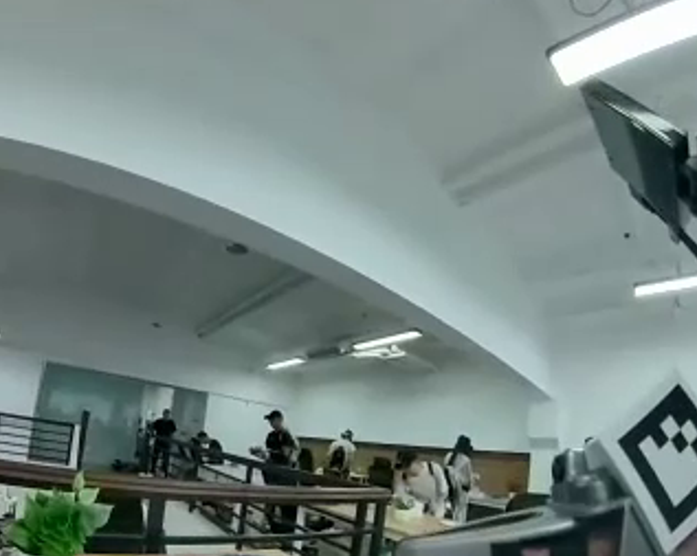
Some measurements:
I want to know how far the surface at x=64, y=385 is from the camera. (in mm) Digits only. 3838
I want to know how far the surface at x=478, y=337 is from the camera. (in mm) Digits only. 2801
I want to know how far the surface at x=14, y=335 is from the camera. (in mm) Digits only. 3384
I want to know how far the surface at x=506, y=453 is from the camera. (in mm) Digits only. 4298
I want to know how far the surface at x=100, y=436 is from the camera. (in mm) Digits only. 3908
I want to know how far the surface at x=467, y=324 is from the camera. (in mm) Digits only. 2717
